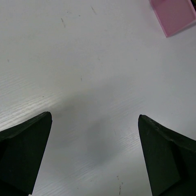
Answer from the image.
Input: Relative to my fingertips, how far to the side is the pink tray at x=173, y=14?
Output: 14.7 cm right or so.
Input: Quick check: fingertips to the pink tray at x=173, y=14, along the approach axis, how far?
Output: Around 24.4 cm forward.
